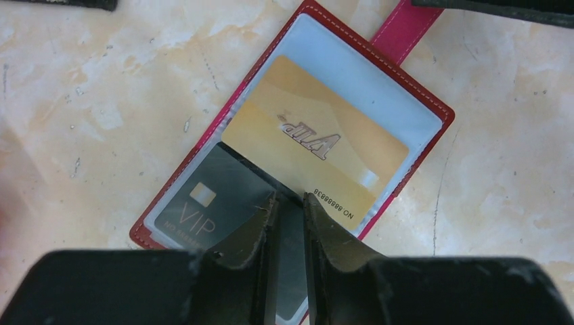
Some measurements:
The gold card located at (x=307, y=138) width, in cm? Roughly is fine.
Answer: 5
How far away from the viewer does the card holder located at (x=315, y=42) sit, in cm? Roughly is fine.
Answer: 15
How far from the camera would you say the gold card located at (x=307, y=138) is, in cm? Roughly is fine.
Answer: 15
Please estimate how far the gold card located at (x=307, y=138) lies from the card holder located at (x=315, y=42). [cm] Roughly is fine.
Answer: 5
